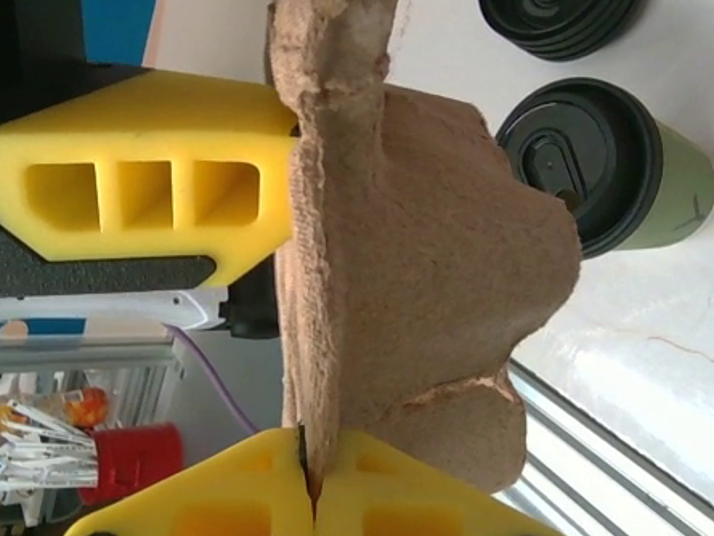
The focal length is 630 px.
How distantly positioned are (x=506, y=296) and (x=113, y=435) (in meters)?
0.815

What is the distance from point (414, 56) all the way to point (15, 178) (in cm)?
50.5

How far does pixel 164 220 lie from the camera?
0.092 metres

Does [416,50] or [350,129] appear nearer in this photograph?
[350,129]

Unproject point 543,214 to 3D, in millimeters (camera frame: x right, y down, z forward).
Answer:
(30, -9, 106)

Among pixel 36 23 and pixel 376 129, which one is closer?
pixel 376 129

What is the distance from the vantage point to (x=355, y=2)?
0.069m

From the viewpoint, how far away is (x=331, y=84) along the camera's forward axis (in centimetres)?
7.5

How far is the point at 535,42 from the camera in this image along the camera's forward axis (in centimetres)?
39.4

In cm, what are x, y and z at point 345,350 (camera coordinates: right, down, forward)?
(-0.2, 1.1, 8.6)

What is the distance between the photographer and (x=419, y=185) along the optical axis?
9.1cm

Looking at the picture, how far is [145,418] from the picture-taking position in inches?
37.43

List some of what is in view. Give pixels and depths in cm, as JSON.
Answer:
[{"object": "takeout coffee", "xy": [599, 172], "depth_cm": 28.7}, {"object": "brown pulp cup carrier", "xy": [422, 236], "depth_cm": 8.8}]

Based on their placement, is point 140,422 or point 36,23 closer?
point 36,23

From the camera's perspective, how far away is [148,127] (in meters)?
0.087

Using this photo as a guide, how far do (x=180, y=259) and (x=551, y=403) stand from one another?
0.390 m

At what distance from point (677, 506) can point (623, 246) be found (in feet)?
0.546

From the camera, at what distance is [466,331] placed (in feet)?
0.332
